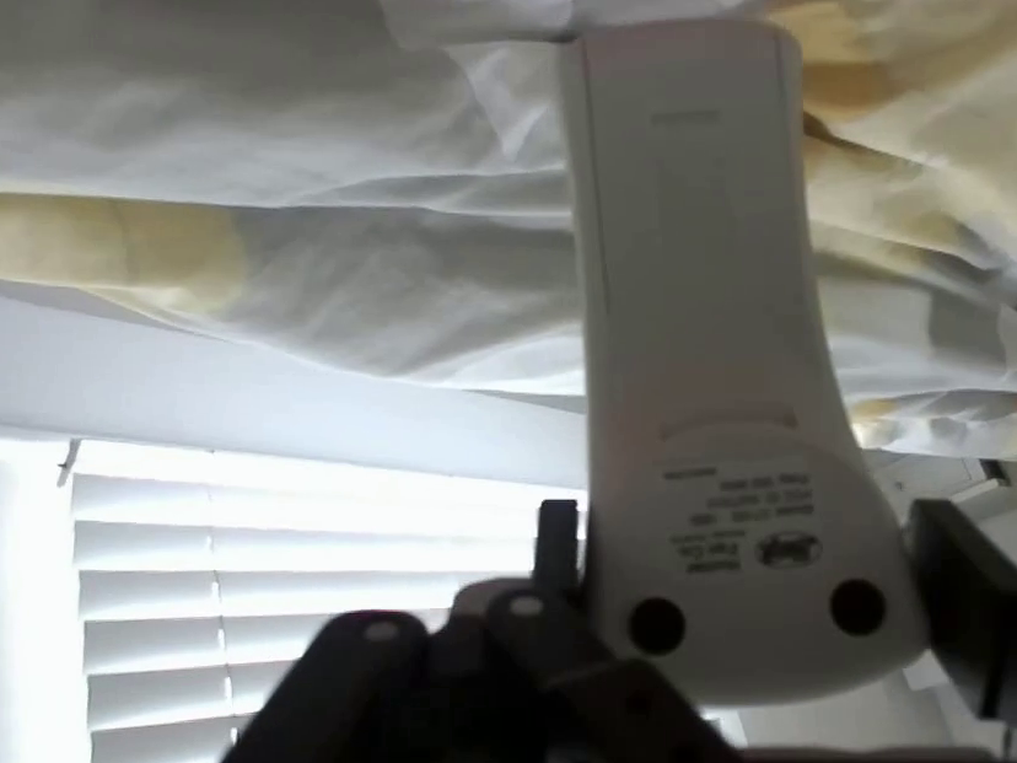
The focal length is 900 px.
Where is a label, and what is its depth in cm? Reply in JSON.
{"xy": [744, 501], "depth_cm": 14.6}
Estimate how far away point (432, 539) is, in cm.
102.2
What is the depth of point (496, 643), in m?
0.115
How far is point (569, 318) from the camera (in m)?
0.630
